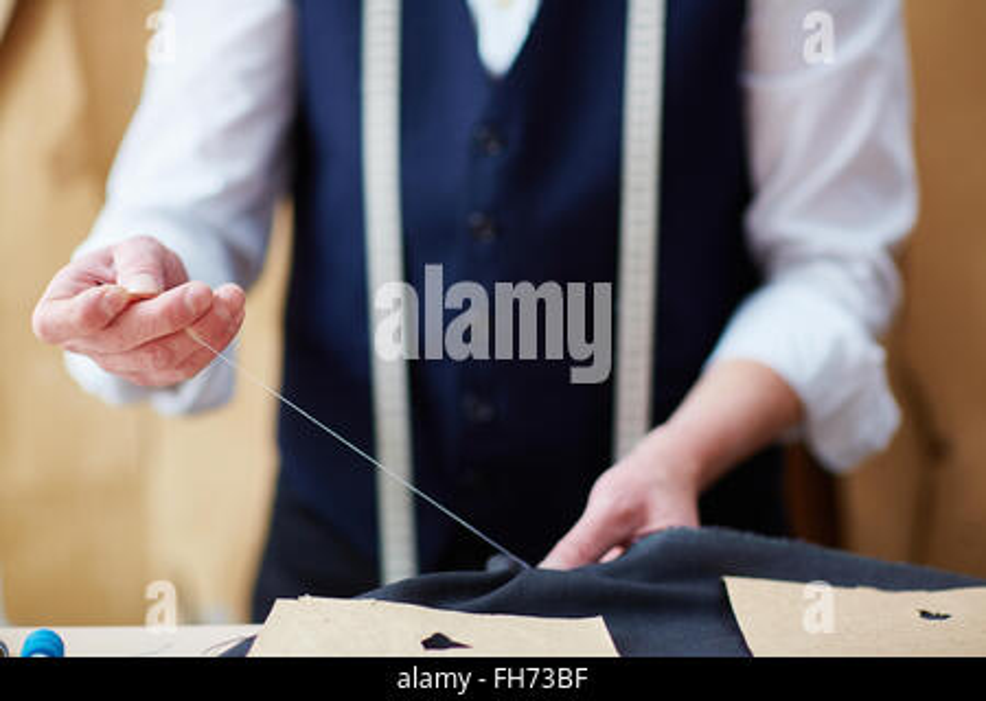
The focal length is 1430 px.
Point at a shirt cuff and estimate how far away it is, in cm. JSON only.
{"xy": [818, 369], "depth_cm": 90.1}
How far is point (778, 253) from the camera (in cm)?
98.2
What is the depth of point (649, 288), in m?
0.914
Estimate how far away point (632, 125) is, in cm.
90.2
